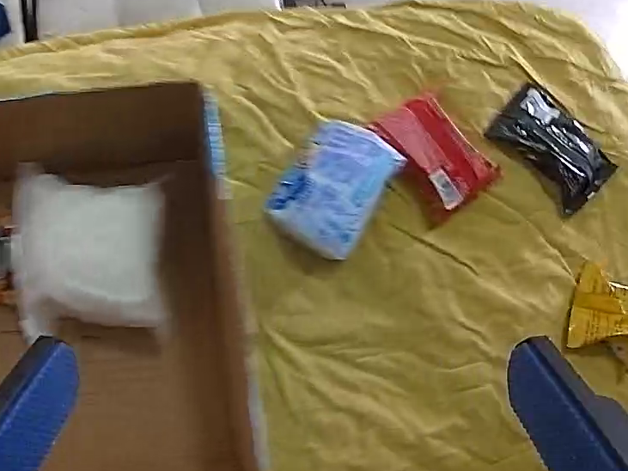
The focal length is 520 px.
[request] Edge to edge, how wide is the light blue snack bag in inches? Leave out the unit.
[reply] 2.7
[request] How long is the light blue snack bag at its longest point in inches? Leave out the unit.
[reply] 3.9
